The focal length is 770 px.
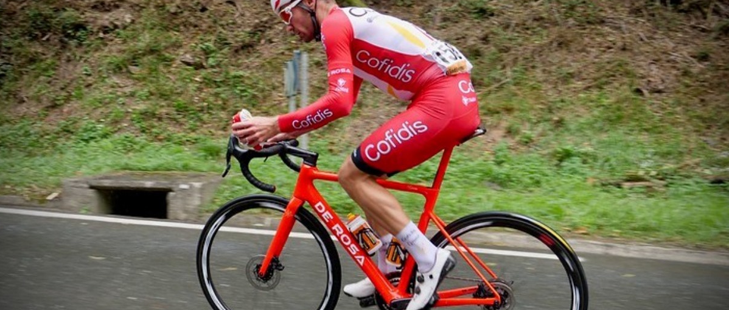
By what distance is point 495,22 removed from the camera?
12.6 metres

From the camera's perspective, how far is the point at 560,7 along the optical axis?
12.4 metres

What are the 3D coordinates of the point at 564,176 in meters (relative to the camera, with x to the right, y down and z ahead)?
(2.32, 0.25, 8.93)

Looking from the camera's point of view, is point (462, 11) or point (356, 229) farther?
point (462, 11)

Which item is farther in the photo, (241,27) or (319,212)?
(241,27)

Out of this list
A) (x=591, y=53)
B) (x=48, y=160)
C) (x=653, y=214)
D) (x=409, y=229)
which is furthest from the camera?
(x=591, y=53)

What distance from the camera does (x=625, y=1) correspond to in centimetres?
1244

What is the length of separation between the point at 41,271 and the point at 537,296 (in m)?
3.66

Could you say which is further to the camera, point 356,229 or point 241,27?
point 241,27

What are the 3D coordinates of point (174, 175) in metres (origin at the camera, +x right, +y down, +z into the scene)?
(-2.02, 0.22, 8.20)

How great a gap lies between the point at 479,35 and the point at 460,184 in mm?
4481

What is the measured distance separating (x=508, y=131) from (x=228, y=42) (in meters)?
5.28

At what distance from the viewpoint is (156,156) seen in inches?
386

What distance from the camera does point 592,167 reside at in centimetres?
921

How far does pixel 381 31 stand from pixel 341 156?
6399 mm

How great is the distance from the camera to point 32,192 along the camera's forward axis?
8379mm

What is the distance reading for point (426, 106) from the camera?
3.76 m

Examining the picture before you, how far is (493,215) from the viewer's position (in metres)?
3.86

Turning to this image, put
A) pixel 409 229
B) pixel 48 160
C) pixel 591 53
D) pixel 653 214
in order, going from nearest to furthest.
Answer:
pixel 409 229, pixel 653 214, pixel 48 160, pixel 591 53

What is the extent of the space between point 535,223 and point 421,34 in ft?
3.60

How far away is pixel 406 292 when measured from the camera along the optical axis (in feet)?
13.2

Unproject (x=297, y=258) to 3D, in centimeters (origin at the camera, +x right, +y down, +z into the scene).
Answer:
(-36, 56, 419)

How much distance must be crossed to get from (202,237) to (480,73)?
801cm
